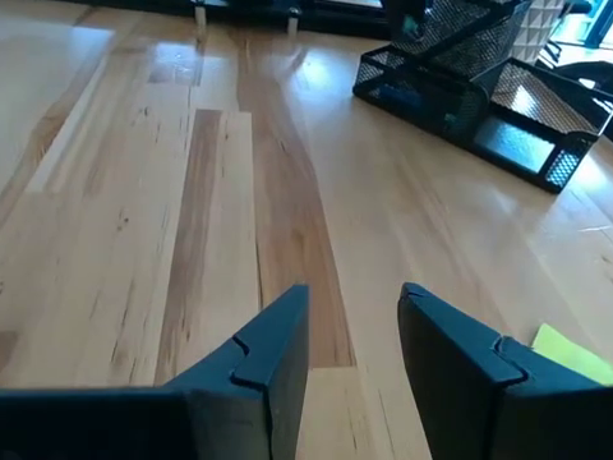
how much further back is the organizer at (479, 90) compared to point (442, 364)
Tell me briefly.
Relative to the camera, the organizer at (479, 90) is deeper than point (442, 364) by 247 mm.
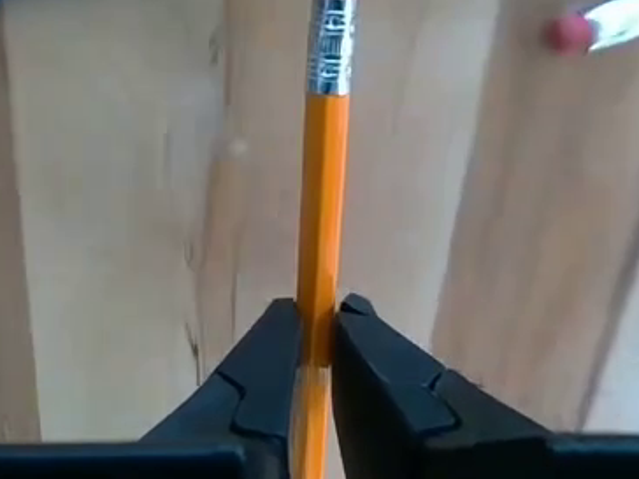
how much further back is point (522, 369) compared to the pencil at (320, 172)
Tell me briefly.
Relative to the camera, point (522, 369) is deeper than the pencil at (320, 172) by 42 mm.
